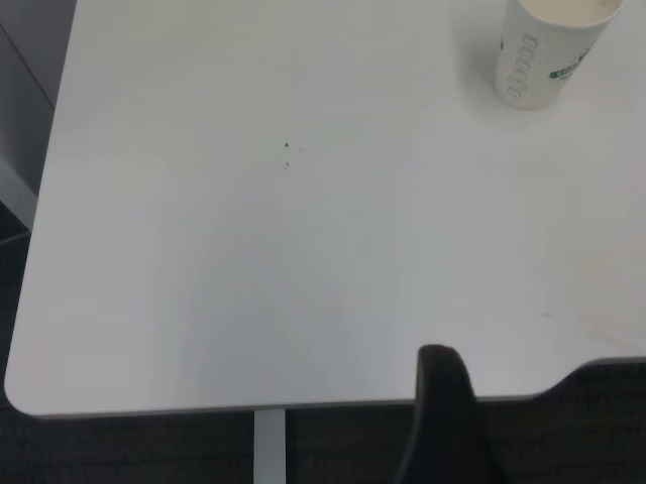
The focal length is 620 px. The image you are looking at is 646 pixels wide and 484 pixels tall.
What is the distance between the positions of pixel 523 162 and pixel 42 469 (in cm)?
121.3

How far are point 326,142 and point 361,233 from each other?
0.10m

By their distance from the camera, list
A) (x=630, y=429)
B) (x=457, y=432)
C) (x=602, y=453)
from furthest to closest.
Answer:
1. (x=602, y=453)
2. (x=630, y=429)
3. (x=457, y=432)

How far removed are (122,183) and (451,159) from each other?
0.30 metres

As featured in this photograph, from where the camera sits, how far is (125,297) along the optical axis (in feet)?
1.68

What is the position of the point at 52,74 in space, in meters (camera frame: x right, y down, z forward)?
(-0.308, -0.195, 0.694)

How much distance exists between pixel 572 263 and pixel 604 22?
0.19m

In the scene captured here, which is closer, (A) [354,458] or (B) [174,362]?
(B) [174,362]

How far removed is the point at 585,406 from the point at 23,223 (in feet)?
3.72

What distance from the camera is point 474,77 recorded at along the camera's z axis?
1.952 feet

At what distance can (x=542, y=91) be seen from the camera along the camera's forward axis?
1.782ft

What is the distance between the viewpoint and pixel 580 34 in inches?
18.29

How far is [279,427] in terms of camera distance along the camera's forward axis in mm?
1304

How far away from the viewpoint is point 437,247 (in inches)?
20.51

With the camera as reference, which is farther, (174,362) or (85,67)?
(85,67)

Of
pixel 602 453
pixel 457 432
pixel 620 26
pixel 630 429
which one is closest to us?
pixel 457 432

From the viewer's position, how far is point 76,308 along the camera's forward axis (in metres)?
0.51

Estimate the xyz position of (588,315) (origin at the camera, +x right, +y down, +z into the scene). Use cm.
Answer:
(20.4, 5.2, 49.2)

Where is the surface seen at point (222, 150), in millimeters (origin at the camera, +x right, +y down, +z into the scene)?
(-99, -91, 570)

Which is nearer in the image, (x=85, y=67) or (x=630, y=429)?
(x=630, y=429)

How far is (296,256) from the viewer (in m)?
0.52

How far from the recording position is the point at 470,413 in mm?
99

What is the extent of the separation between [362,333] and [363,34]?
1.021 feet
